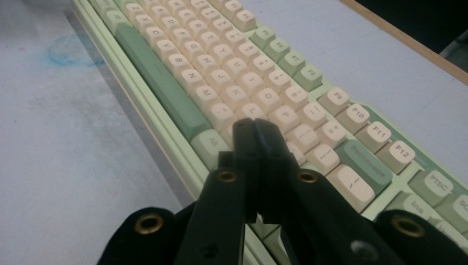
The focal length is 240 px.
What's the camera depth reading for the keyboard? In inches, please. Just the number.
7.1
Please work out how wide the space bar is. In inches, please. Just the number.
0.6
